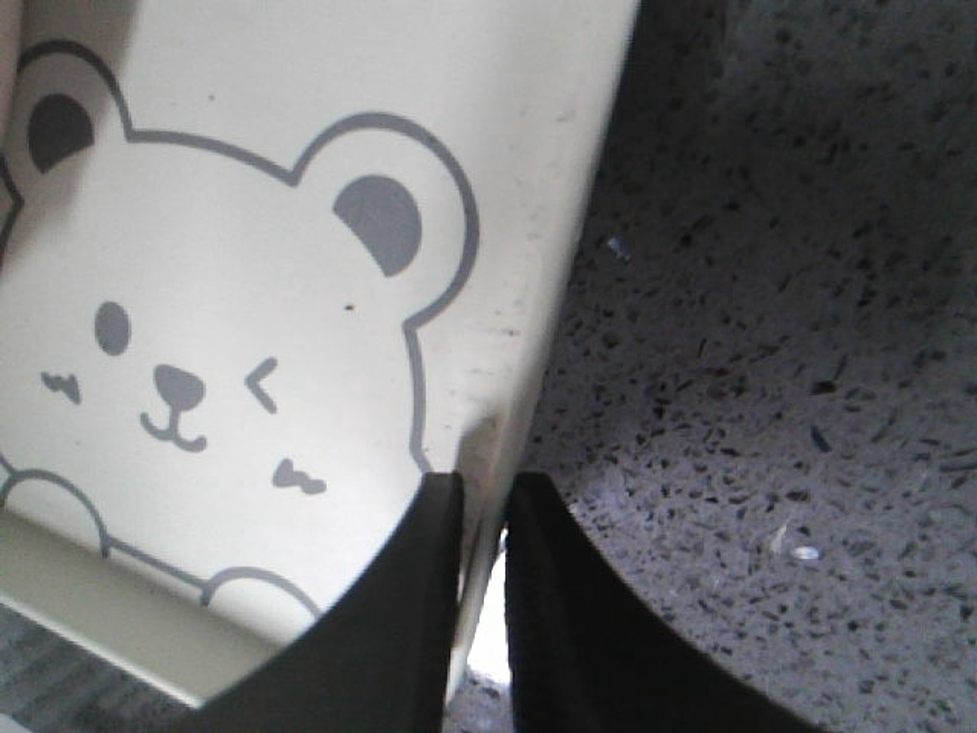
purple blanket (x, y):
not in the image
